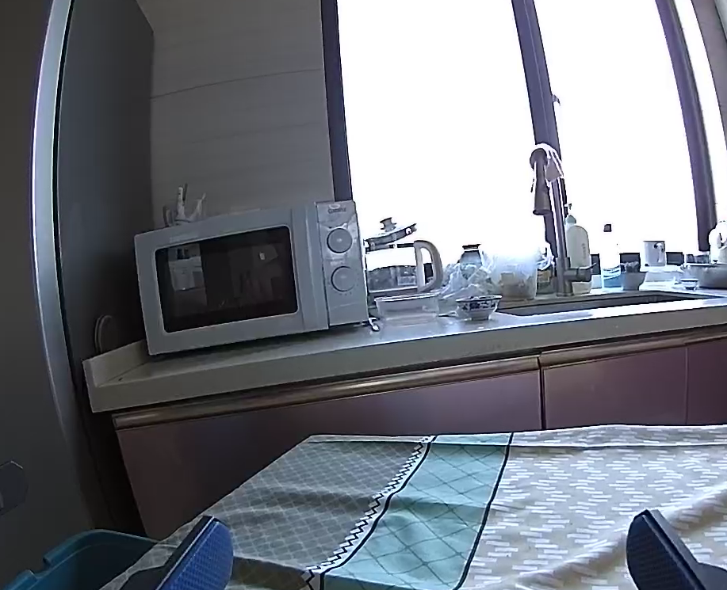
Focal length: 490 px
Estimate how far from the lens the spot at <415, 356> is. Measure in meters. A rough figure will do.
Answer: That's 0.77 m.
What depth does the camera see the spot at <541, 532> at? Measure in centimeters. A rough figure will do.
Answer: 30 cm or so.
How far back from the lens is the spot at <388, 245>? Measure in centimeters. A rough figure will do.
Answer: Somewhere near 125 cm.
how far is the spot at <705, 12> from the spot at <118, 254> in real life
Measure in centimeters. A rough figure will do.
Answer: Roughly 227 cm in a straight line.
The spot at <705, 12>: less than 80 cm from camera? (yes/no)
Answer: No
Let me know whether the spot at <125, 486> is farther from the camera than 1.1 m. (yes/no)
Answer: No
